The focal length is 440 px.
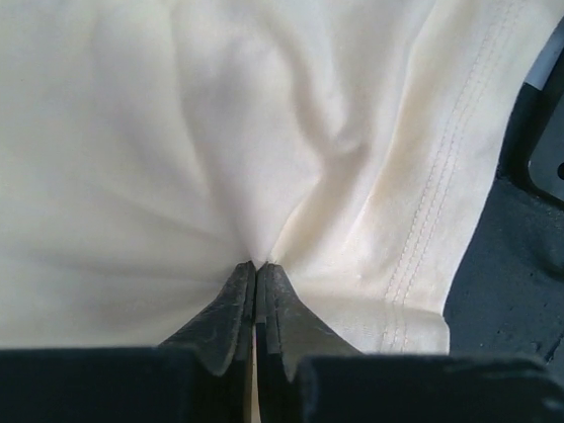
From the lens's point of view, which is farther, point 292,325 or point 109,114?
point 109,114

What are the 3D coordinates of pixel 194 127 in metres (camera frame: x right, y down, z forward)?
(-0.028, -0.027, 0.138)

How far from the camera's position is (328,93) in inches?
5.52

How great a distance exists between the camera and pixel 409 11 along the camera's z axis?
0.140m

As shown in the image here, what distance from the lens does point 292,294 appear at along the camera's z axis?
0.362 feet

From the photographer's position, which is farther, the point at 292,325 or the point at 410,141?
the point at 410,141

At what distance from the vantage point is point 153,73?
0.442ft

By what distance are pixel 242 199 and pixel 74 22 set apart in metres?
0.074

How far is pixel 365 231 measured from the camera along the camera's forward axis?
14.8 cm

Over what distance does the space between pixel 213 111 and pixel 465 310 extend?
115 mm

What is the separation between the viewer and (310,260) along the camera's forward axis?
5.68 inches

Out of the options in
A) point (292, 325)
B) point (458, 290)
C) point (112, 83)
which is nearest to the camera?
point (292, 325)

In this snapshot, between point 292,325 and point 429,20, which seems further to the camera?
point 429,20

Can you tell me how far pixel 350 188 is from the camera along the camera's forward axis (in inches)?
5.64

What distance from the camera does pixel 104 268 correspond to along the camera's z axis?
0.140 meters

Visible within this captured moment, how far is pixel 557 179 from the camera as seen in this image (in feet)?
0.495

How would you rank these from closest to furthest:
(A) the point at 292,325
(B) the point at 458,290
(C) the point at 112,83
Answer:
(A) the point at 292,325 < (C) the point at 112,83 < (B) the point at 458,290

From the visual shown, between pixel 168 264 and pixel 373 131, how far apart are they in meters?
0.080

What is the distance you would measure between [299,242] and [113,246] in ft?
0.198

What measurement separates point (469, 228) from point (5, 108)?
0.510ft

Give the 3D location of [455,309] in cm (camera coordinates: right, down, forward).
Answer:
(6.4, 3.6, 16.1)

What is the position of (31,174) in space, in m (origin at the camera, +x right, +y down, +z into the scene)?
(-0.079, -0.012, 0.134)
